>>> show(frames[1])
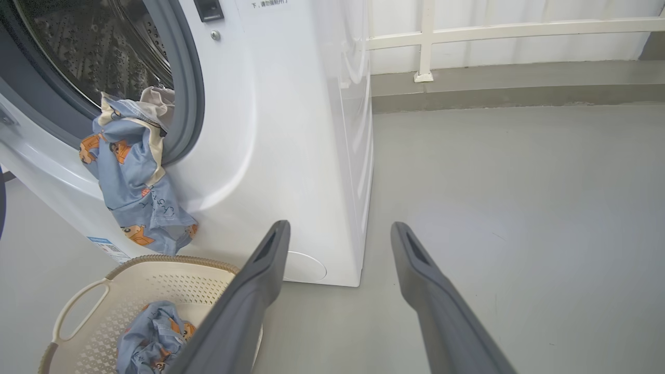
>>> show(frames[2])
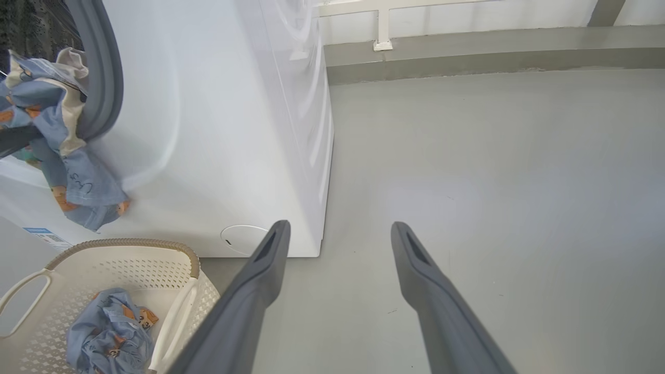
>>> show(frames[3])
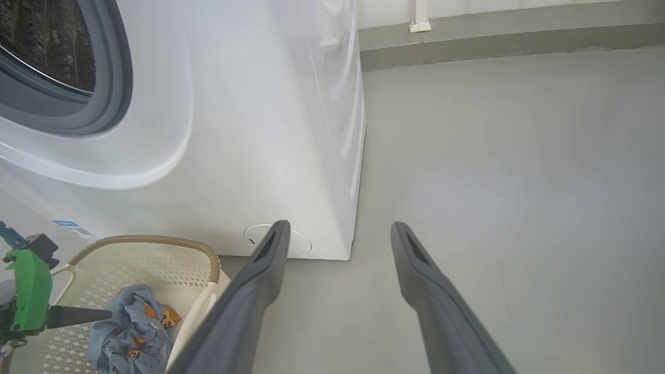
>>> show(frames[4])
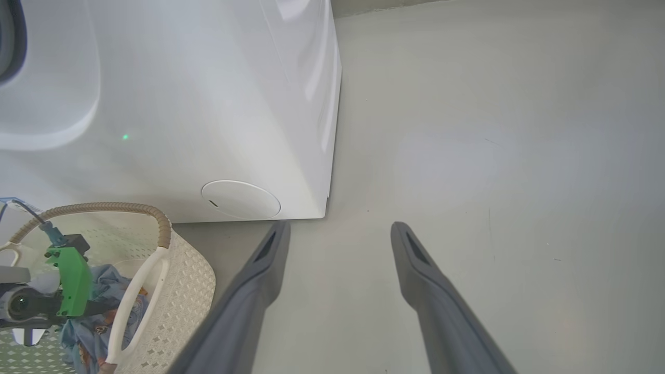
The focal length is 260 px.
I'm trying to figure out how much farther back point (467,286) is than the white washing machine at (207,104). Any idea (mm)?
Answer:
95 millimetres.
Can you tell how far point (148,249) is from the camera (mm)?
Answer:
411 millimetres.
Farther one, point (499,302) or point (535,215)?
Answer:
Point (535,215).
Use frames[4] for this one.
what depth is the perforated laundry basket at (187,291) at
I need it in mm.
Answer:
305 millimetres.
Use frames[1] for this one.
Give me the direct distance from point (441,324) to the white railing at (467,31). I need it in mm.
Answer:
1027 millimetres.
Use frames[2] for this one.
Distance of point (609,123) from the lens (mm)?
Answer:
645 millimetres.
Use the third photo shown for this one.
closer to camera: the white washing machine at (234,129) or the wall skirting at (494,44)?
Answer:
The white washing machine.
